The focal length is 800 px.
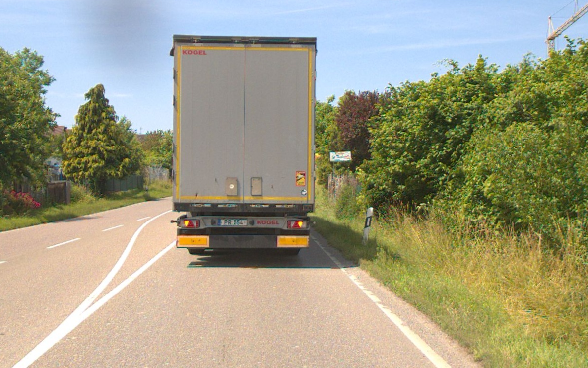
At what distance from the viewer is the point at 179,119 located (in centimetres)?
1402

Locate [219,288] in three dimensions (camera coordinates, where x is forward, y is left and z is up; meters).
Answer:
(11.43, 1.06, -1.42)

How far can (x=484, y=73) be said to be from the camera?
19.9 m

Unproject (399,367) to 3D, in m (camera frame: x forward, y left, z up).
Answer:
(6.65, -0.87, -1.44)

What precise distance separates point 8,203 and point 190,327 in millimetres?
29866

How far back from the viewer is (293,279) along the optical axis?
12.7 m

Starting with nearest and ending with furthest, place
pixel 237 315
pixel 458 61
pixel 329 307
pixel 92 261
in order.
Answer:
pixel 237 315 → pixel 329 307 → pixel 92 261 → pixel 458 61

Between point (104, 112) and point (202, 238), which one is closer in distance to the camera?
point (202, 238)

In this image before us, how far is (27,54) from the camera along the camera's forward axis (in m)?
69.4

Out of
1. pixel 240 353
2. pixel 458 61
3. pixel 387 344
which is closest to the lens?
pixel 240 353

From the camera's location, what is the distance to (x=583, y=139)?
11.5 metres

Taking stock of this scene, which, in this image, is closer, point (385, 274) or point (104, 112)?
point (385, 274)

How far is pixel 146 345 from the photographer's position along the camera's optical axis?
761 centimetres

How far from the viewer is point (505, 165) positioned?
12285 mm

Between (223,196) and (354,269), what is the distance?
8.56 ft

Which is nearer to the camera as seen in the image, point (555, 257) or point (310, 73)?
point (555, 257)

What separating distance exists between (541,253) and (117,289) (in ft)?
21.0

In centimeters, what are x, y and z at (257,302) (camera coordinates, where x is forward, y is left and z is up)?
(1022, 46, -144)

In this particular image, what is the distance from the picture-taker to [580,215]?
40.3 ft

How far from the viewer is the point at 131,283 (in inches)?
472

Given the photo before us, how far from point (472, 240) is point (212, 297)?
20.5ft

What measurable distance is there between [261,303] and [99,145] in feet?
151

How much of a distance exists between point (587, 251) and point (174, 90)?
22.8ft
